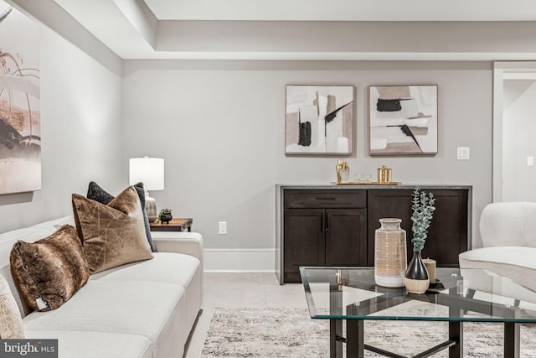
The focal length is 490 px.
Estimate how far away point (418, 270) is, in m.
2.156
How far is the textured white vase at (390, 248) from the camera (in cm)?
225.6
